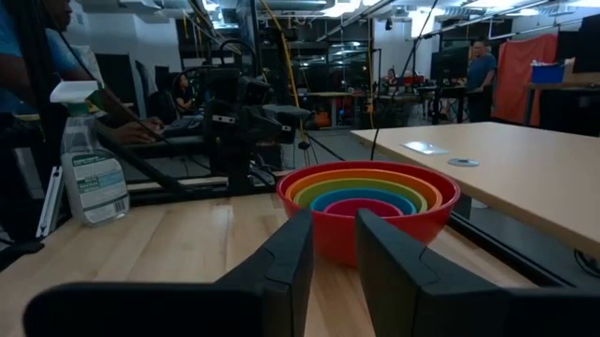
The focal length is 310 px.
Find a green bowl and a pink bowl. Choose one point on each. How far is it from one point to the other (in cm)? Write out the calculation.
Green bowl: at (328, 186), depth ≈ 52.6 cm
Pink bowl: at (344, 207), depth ≈ 49.1 cm
Offset across the image ≈ 3.8 cm
Depth offset = 52.6 − 49.1 = 3.5 cm
Distance = √(offset across the image² + depth offset²) = √(3.8² + 3.5²) = 5.2 cm
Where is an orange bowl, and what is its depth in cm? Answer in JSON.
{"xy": [413, 183], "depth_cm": 47.9}
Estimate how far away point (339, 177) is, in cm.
54.4
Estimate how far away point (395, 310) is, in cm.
7.1
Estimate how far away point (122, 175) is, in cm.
57.3
